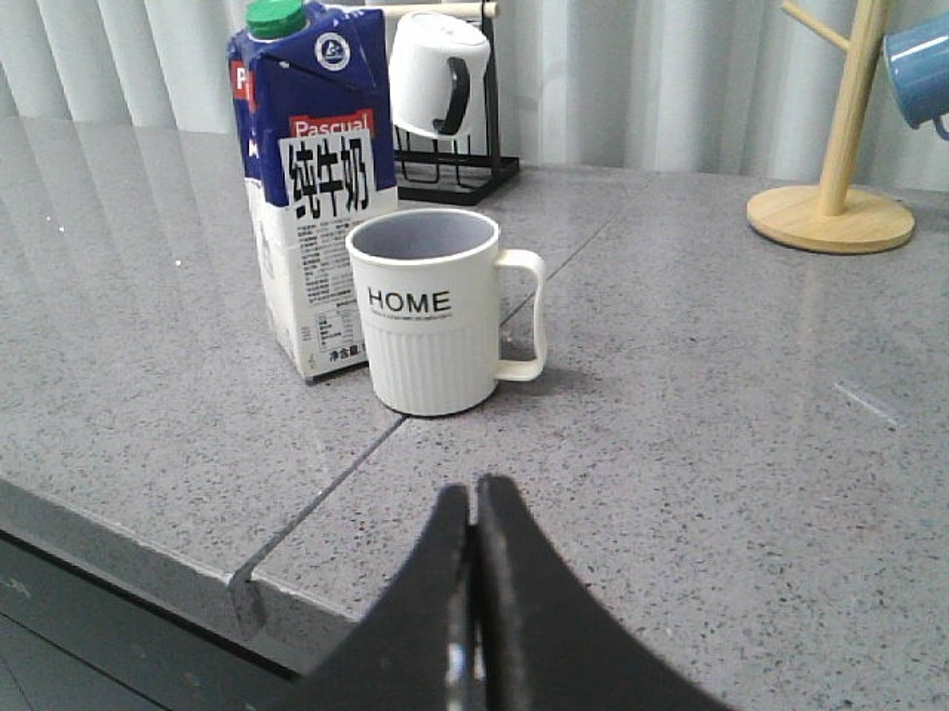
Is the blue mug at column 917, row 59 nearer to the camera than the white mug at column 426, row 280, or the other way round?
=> white mug
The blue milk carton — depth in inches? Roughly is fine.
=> 15
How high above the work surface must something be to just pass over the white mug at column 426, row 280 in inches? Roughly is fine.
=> 4
